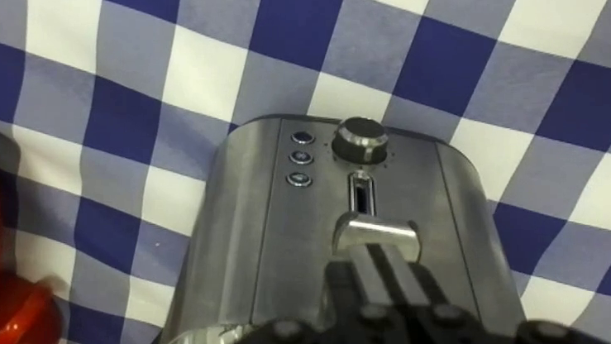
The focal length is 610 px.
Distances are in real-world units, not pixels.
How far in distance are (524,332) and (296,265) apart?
10.8cm

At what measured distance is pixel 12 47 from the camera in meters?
0.327

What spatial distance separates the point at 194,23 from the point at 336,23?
73 mm

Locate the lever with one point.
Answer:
(379, 230)

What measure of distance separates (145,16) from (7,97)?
98mm

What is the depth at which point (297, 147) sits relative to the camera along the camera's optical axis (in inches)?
11.45

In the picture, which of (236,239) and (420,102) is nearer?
(236,239)

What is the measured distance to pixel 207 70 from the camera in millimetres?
327

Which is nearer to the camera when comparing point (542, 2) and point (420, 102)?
point (542, 2)

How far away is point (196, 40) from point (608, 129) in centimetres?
22.0

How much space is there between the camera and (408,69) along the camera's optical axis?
1.056ft

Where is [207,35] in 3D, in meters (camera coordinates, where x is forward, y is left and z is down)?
(0.319, 0.052, -0.071)

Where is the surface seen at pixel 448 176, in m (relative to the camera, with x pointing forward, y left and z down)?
(0.289, -0.066, 0.003)

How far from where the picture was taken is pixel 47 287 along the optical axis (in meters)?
0.400

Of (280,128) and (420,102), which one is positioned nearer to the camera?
(280,128)

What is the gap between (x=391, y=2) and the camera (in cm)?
30.8

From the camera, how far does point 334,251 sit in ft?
0.707

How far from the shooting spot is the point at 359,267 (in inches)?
6.05
